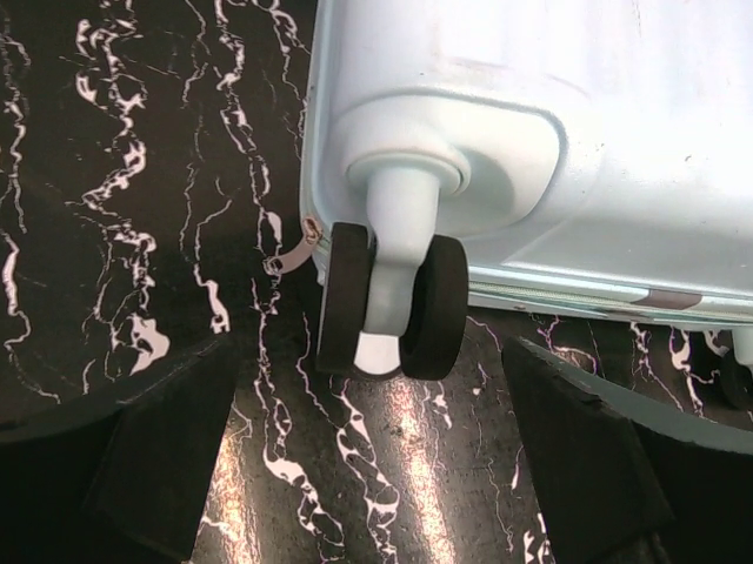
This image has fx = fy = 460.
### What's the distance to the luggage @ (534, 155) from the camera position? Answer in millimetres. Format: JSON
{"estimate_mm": 147}

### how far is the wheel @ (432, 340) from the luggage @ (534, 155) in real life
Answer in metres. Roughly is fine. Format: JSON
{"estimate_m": 0.07}

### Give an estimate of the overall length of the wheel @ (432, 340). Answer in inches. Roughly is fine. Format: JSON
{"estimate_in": 2}

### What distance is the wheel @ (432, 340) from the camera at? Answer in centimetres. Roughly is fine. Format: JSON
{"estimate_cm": 16}

